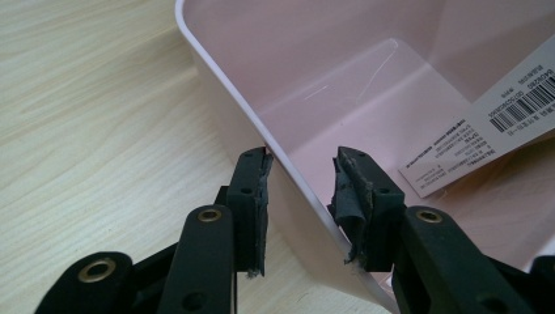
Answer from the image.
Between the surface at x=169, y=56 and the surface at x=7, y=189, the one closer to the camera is the surface at x=7, y=189.
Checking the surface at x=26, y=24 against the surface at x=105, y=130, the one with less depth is the surface at x=105, y=130.
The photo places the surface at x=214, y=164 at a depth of 224 mm.
